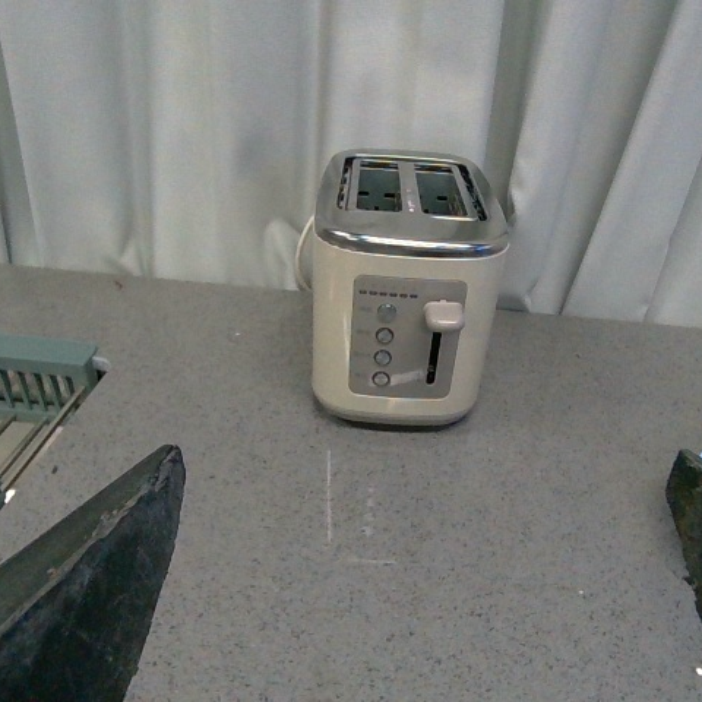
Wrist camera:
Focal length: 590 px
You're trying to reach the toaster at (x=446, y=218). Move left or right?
right
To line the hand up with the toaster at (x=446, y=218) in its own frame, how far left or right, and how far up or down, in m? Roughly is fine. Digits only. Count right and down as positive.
0.05, 0.06
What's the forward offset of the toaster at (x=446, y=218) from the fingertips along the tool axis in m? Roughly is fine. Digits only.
0.36
